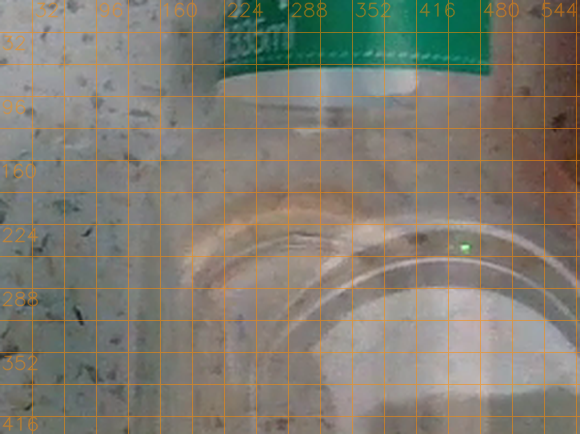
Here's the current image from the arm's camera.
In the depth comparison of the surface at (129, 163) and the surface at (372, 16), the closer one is the surface at (372, 16).
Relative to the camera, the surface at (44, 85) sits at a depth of 5.2 inches.
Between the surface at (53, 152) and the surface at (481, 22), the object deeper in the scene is the surface at (53, 152).
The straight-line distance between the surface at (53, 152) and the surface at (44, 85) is 0.4 inches.
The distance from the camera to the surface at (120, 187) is 5.4 inches.
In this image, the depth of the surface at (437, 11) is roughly 3.9 inches.
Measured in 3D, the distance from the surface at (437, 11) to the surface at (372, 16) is 0.3 inches.
